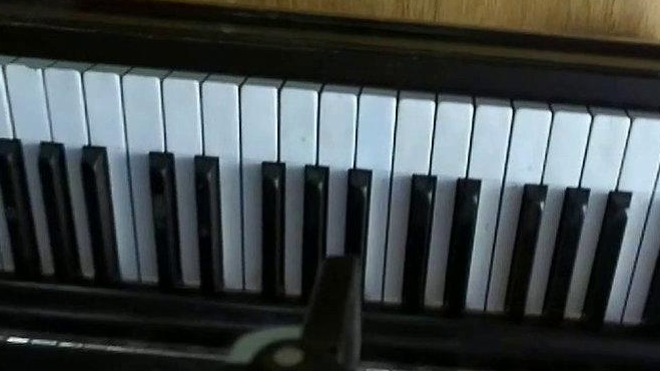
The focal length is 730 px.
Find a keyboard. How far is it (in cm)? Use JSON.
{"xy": [29, 138], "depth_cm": 45.7}
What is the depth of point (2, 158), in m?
0.453
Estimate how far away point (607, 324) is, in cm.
49.6
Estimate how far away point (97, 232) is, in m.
0.474
